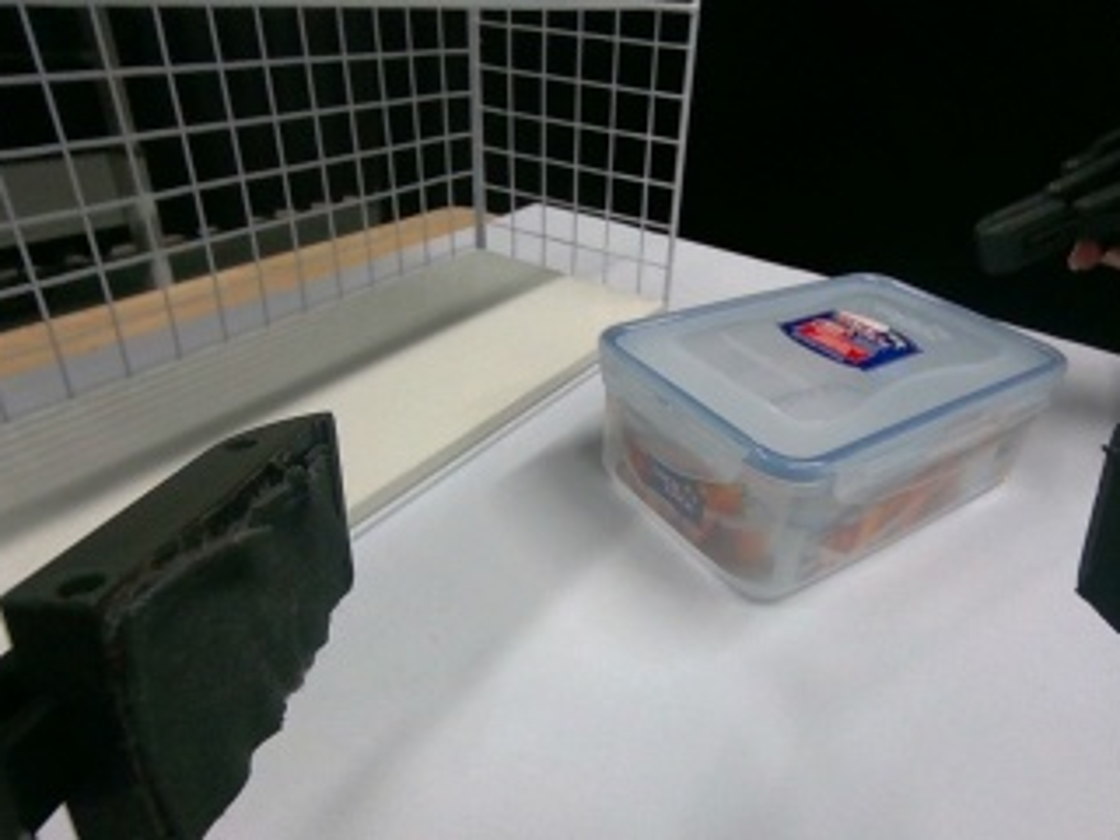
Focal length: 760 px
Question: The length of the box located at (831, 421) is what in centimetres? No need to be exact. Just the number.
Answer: 20

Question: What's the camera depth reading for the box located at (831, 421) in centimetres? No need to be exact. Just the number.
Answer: 28

